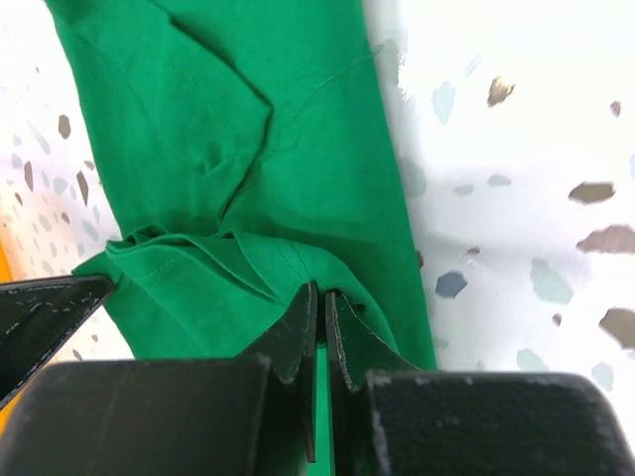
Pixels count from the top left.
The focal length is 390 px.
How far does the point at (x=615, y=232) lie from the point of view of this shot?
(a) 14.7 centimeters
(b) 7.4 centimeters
a
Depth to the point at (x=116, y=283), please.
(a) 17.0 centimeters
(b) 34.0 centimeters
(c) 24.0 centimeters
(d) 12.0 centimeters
c
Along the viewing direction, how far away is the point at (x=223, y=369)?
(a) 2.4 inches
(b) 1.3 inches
b
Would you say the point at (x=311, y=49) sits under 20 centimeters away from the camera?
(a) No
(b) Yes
b
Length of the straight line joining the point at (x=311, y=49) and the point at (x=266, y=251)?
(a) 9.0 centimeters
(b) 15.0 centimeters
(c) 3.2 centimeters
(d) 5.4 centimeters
a
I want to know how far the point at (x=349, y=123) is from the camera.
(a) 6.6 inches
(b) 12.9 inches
a
